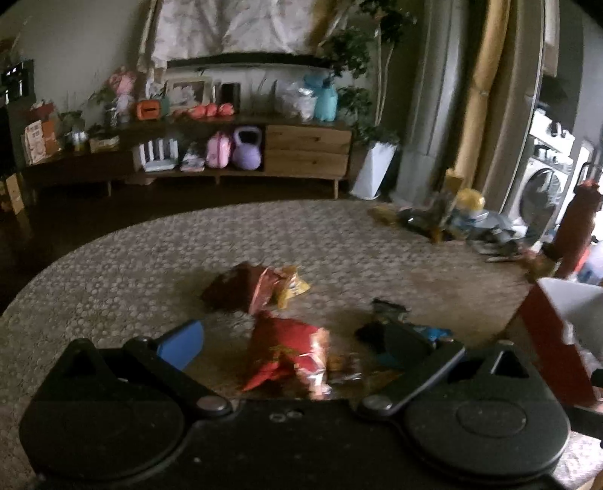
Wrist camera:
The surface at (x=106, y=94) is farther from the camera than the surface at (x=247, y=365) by 42.7 inches.
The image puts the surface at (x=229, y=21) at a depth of 46.3 inches.
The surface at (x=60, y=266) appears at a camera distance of 14.8 inches.
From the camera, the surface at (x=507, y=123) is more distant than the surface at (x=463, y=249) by 23.6 inches.
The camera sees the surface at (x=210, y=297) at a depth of 13.4 inches.
